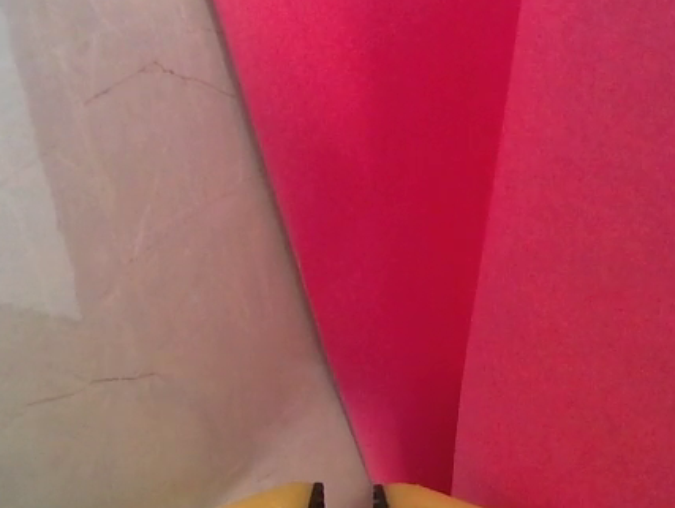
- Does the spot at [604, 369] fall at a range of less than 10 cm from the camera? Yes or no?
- yes
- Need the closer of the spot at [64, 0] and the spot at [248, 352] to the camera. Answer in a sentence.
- The closer one is the spot at [64, 0].
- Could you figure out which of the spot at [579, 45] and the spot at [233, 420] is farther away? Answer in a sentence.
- The spot at [233, 420], it's more distant.
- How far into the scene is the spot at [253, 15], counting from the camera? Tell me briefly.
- Estimated at 8.5 cm.
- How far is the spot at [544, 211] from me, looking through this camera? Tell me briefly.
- 7.6 cm or so.
